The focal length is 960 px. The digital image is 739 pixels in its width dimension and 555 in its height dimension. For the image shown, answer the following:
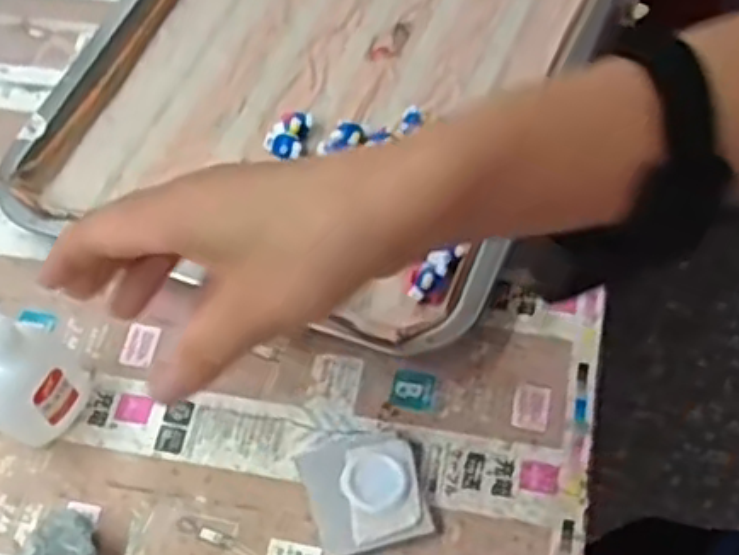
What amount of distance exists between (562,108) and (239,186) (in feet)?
0.37

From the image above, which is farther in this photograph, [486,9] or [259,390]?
[486,9]

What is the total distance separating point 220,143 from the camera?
534 millimetres

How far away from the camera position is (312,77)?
0.56 meters

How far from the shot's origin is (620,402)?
119.5 centimetres

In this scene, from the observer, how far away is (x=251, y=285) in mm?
318

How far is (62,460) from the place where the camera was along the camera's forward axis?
429 millimetres

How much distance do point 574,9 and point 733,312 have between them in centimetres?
78.1

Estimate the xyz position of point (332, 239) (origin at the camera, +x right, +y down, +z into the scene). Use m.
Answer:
(-0.012, -0.011, 0.313)

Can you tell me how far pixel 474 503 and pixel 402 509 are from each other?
36 millimetres

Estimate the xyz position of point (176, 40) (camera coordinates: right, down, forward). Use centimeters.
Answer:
(-11.2, -13.4, 56.7)

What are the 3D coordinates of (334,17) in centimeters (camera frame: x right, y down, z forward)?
(-2.1, -14.9, 58.2)

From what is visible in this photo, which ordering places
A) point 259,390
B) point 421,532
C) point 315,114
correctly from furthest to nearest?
point 315,114, point 259,390, point 421,532

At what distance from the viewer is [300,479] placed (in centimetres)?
42.1

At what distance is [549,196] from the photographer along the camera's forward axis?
34.0 cm

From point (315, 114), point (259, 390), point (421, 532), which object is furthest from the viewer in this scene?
point (315, 114)

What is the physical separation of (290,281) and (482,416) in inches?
6.27

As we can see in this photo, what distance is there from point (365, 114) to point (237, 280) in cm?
24.5

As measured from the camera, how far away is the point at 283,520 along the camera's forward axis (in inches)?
16.22

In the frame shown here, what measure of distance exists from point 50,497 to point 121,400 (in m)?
0.06

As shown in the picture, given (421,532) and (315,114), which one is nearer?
(421,532)

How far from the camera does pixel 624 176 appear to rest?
1.112 ft
